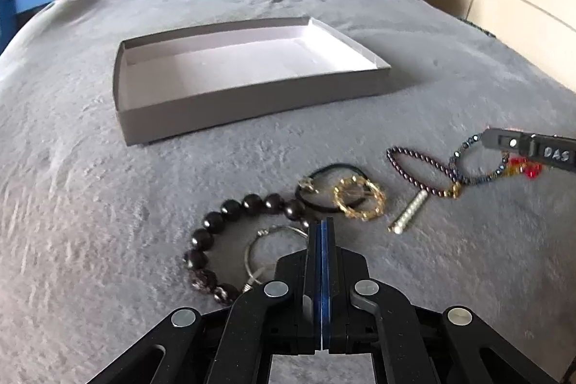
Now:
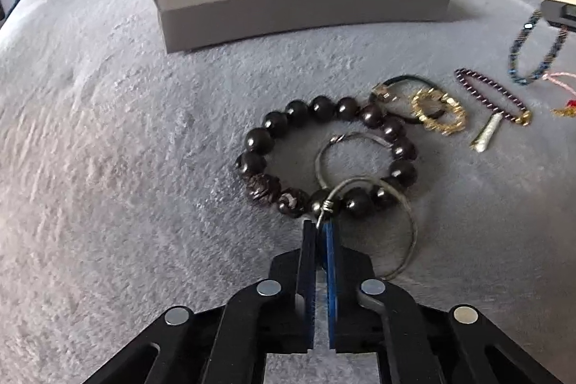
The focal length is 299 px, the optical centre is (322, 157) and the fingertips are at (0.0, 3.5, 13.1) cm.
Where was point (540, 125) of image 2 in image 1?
[471, 194]
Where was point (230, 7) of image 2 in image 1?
[180, 104]
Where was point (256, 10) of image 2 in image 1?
[203, 106]
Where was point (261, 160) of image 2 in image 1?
[203, 257]
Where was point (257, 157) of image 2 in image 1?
[199, 254]
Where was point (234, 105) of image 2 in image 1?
[181, 200]
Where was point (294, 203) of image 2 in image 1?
[225, 295]
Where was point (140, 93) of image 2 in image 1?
[105, 184]
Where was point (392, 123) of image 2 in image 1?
[309, 217]
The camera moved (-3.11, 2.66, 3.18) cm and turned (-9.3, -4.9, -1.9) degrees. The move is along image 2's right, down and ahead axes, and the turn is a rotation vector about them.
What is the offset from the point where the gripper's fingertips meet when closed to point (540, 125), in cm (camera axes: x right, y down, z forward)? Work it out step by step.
In image 1: (471, 194)
Lens distortion: too large to triangulate
Depth by eye ≈ 20.3 cm
Right of the camera ≈ 18.6 cm
Down from the camera ≈ -2.7 cm
Offset = (right, down, depth) - fingertips = (18.6, -2.7, 20.3) - (0.0, 3.5, 13.1) = (18.6, -6.2, 7.2) cm
Between the fingers? no
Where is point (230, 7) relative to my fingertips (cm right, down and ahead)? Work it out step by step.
In image 1: (180, 104)
Lens distortion: too large to triangulate
Depth by eye ≈ 18.5 cm
Right of the camera ≈ -6.5 cm
Down from the camera ≈ -10.6 cm
Offset = (right, down, depth) - fingertips = (-6.5, -10.6, 18.5) - (0.0, 3.5, 13.1) = (-6.5, -14.1, 5.4) cm
Between the fingers? no
